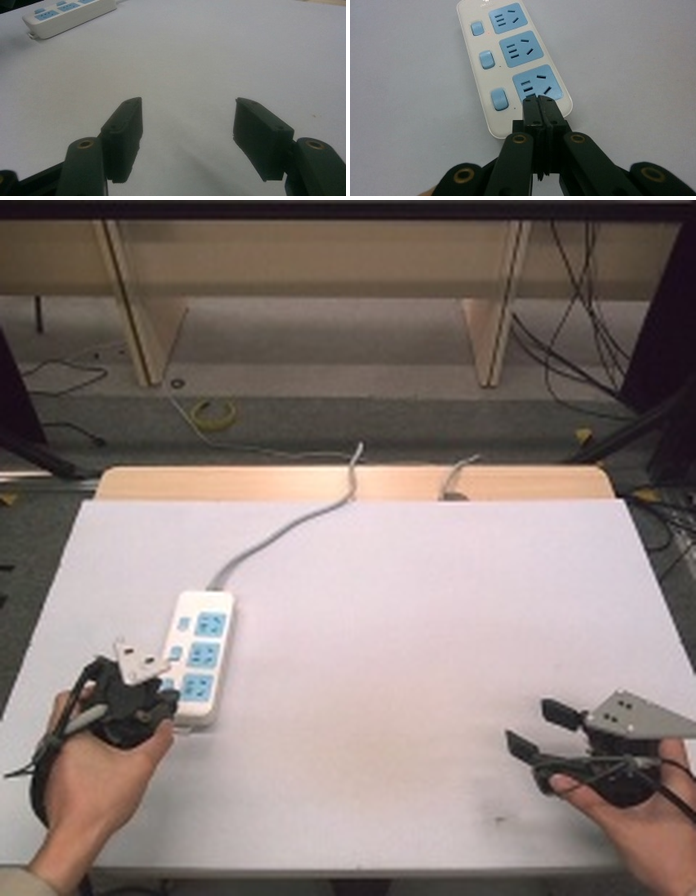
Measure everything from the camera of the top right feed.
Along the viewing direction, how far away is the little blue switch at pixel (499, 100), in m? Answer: 0.15 m
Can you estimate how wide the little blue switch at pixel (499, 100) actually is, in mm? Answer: 12 mm
